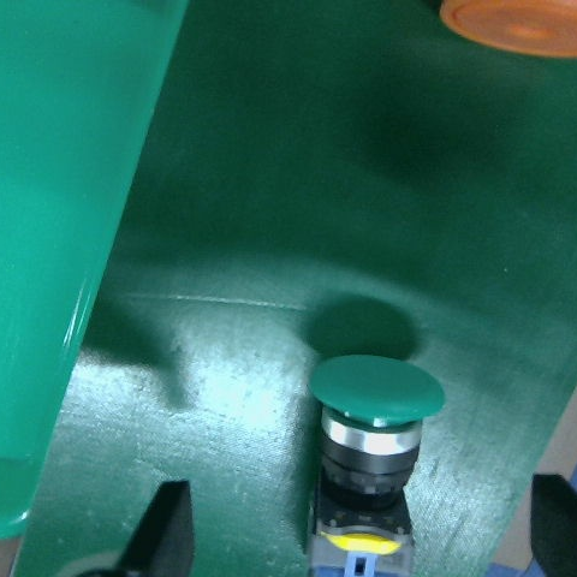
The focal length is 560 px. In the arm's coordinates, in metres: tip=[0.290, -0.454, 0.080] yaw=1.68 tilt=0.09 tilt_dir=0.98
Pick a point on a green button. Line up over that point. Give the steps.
Green button: pixel (376, 391)
Going straight down, the gripper lands at: (357, 489)
Gap right in the image: about 0.005 m
Gap up in the image: about 0.029 m
Image right, in the arm's axes = (cos(yaw), sin(yaw)) = (cos(1.68), sin(1.68)) = (-0.109, 0.994)
Image up, in the arm's axes = (-sin(yaw), cos(yaw)) = (-0.994, -0.109)
Move = gap right * image right + gap up * image up = 0.005 * (-0.109, 0.994) + 0.029 * (-0.994, -0.109) = (-0.029, 0.002) m
New position = tip + move = (0.290, -0.454) + (-0.029, 0.002) = (0.261, -0.452) m
Distance to move = sqrt((-0.029)^2 + 0.002^2) = 0.029 m
Lined up before the move (within 0.02 m)? 0.029 >= 0.02, so no
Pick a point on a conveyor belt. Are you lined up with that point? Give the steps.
Conveyor belt: pixel (289, 180)
Going straight down, the gripper lands at: (357, 489)
Gap right in the image: about -0.018 m
Gap up in the image: about 0.087 m
Image right, in the arm's axes = (cos(yaw), sin(yaw)) = (cos(1.68), sin(1.68)) = (-0.109, 0.994)
Image up, in the arm's axes = (-sin(yaw), cos(yaw)) = (-0.994, -0.109)
Move = gap right * image right + gap up * image up = -0.018 * (-0.109, 0.994) + 0.087 * (-0.994, -0.109) = (-0.085, -0.027) m
New position = tip + move = (0.290, -0.454) + (-0.085, -0.027) = (0.205, -0.481) m
Distance to move = sqrt((-0.085)^2 + (-0.027)^2) = 0.089 m
Lined up (within 0.02 m)? 0.089 >= 0.02, so no
